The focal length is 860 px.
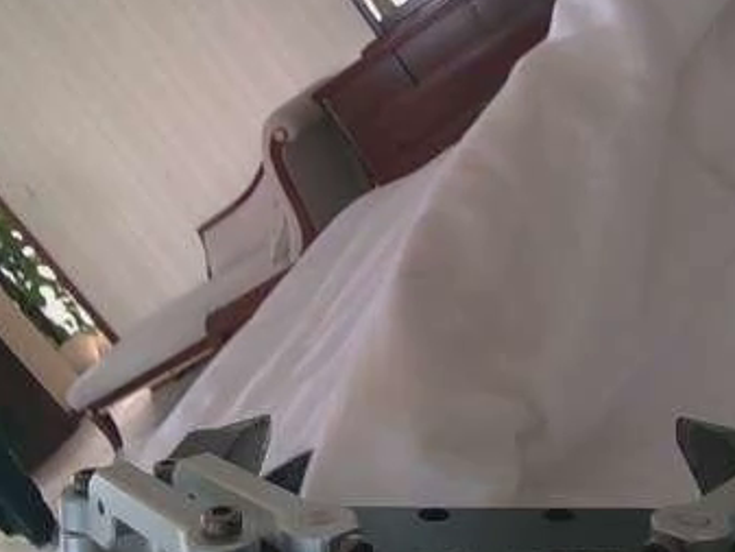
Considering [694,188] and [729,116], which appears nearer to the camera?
[694,188]

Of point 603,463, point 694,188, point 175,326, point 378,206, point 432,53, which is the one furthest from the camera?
point 175,326

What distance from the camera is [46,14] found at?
163.45 inches

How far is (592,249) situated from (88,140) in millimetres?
4434

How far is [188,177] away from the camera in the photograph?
434.2 centimetres

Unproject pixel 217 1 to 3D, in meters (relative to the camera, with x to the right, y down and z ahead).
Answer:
(-0.675, -1.246, 3.880)

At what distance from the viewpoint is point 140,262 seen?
4655mm

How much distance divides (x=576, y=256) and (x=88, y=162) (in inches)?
176.13

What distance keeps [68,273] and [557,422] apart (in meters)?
4.867

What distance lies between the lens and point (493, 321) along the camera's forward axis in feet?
0.865

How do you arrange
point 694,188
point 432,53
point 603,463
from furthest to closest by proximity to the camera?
point 432,53, point 694,188, point 603,463

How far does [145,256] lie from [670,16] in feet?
14.421

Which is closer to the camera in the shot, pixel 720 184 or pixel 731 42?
pixel 720 184

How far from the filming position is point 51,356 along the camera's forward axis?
5.569 metres

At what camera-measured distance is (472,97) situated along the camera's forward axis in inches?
128.09

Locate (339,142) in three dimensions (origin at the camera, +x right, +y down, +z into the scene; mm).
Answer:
(-113, -561, 3602)

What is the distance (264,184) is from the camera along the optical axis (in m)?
4.148

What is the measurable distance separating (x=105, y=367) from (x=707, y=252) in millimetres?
4084

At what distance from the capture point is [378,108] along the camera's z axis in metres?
3.400

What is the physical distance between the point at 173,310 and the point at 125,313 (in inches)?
23.71

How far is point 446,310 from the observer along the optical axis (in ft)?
0.878

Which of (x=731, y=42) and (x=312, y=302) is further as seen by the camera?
(x=312, y=302)

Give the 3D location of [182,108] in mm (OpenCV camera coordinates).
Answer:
(-885, -812, 4172)
